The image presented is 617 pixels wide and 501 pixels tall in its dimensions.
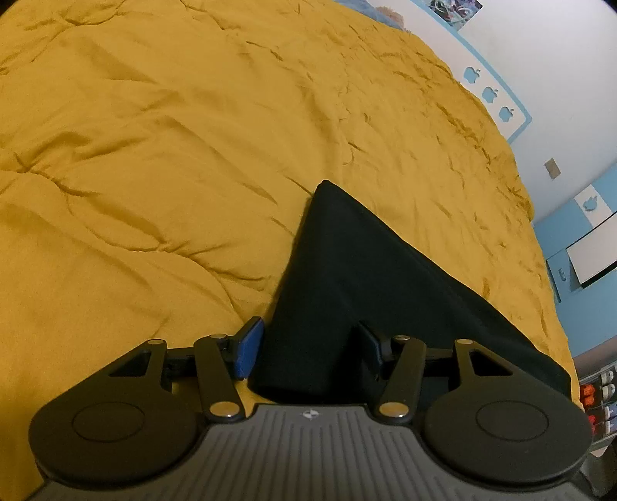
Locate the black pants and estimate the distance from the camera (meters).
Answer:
(347, 277), 0.170 meters

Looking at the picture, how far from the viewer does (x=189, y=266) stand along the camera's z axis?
0.511 feet

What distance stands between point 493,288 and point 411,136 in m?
0.299

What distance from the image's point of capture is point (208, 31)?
10.37 inches

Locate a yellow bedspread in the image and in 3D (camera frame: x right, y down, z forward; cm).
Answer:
[154,154], at (-10.6, -7.4, 16.9)

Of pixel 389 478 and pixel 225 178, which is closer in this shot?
pixel 389 478

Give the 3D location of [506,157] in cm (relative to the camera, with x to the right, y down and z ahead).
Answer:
(103.0, -55.4, 120.0)

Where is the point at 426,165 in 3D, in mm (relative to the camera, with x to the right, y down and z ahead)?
(191, -160, 433)

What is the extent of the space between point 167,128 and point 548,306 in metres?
0.895

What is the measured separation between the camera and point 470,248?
377 mm

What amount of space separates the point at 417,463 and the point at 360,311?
113 millimetres

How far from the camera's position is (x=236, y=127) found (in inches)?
8.53

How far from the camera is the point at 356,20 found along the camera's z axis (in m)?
0.847

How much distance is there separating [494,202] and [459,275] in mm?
522

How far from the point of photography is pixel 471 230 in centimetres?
42.1

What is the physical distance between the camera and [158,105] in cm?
18.3

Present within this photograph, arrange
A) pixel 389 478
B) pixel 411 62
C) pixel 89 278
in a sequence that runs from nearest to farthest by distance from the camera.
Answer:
pixel 389 478 < pixel 89 278 < pixel 411 62

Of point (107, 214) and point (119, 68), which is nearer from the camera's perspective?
point (107, 214)

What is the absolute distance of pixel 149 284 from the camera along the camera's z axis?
138 millimetres
